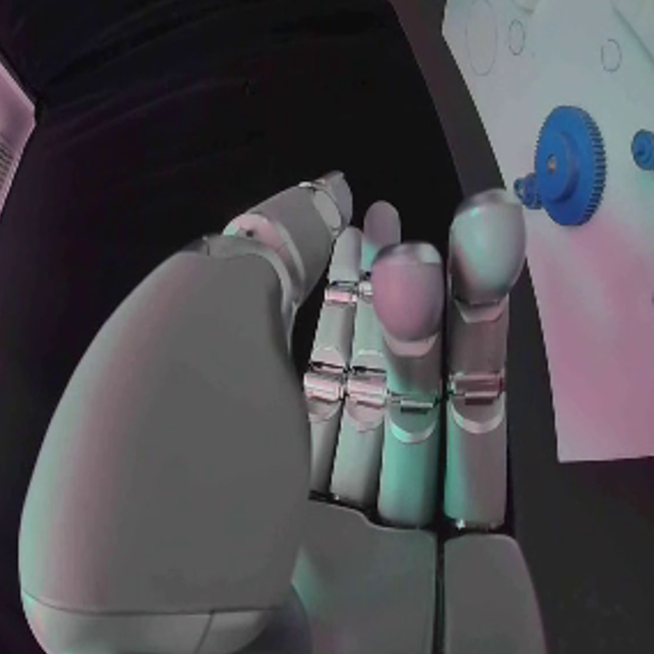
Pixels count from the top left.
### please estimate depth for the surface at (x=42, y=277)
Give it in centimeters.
approx. 74.5 cm

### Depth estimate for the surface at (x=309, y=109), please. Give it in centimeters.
approx. 78.8 cm

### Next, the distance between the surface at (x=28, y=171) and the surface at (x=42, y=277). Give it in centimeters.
approx. 54.3 cm

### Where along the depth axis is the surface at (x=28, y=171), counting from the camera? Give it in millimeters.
approx. 869 mm

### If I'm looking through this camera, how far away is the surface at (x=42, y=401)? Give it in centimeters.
approx. 65.4 cm

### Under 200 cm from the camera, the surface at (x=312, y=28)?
yes

